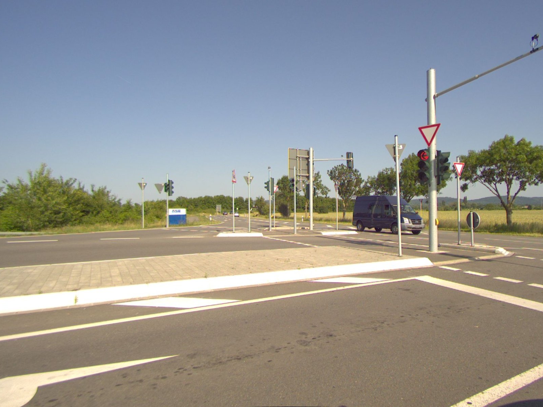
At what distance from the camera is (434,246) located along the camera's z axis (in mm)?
11613

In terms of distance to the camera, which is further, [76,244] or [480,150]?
[480,150]

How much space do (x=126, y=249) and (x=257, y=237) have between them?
6153mm

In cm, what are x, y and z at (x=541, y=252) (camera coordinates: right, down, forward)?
(904, 156, 1062)

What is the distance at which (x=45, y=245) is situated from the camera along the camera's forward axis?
11275mm

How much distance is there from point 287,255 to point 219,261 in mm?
1825

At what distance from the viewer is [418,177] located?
36.6ft

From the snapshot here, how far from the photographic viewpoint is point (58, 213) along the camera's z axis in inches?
1153

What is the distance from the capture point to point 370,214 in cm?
2324

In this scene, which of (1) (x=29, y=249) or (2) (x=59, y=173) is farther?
(2) (x=59, y=173)

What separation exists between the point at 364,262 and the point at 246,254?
10.1 feet

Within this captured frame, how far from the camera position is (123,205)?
139 ft

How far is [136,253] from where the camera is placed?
1013cm

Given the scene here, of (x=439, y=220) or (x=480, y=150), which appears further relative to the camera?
(x=439, y=220)

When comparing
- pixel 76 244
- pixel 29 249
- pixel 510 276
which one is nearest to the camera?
pixel 510 276

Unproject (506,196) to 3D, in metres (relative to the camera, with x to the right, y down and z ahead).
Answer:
(23.97, -0.69, 32.59)

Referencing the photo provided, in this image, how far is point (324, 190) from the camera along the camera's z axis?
70777mm

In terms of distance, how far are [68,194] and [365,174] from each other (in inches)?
1492

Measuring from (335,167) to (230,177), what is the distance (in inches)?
1623

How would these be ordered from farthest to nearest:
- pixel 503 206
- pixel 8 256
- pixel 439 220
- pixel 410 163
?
pixel 410 163 → pixel 439 220 → pixel 503 206 → pixel 8 256

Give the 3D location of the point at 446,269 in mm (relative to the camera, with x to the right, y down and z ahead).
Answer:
(4008, 1461, 7417)

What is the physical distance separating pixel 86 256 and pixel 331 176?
54.0 metres

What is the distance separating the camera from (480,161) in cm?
3665
